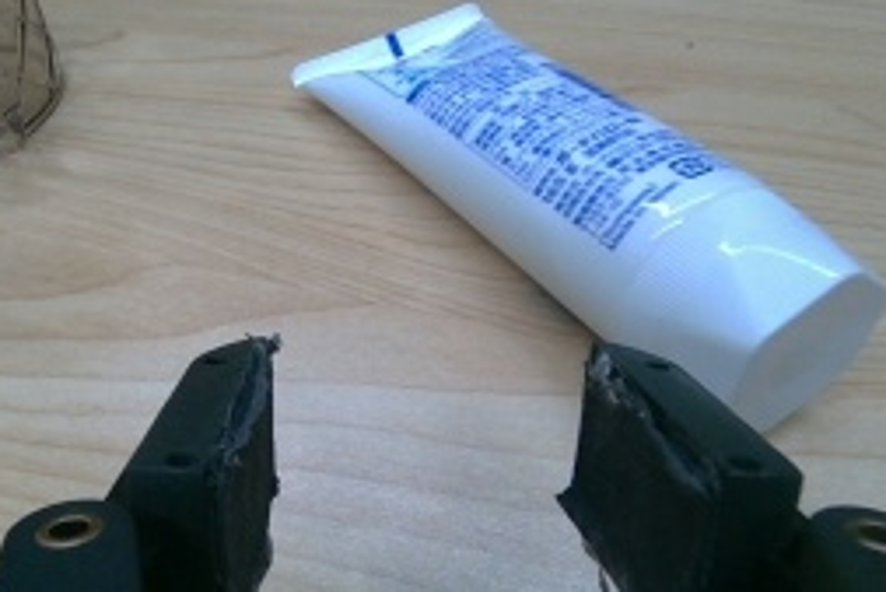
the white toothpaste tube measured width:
39 millimeters.
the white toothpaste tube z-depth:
126 millimeters.
